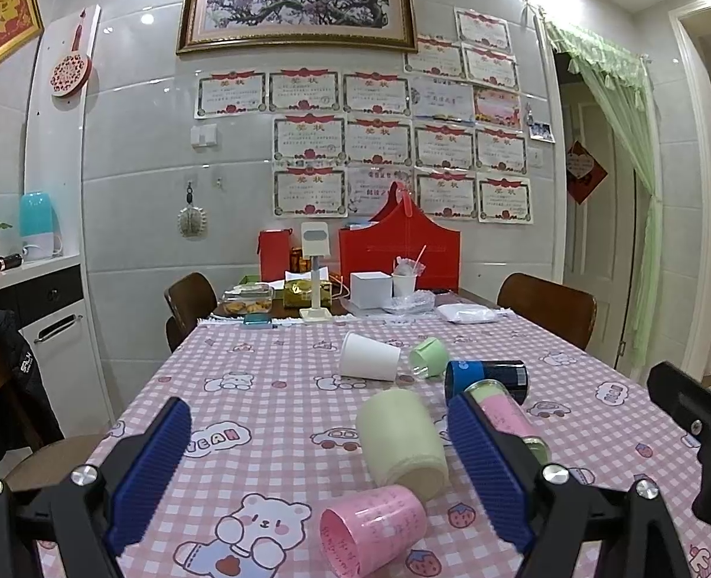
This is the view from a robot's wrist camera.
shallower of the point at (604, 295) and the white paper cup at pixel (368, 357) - the white paper cup at pixel (368, 357)
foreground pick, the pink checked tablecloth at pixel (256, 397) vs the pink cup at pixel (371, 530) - the pink cup
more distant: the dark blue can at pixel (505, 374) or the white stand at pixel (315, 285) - the white stand
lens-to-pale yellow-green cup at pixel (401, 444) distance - 0.293 meters
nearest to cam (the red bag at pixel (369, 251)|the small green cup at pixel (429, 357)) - the small green cup
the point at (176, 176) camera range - 1.233 meters
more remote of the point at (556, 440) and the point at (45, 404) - the point at (45, 404)
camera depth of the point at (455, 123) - 1.358 meters
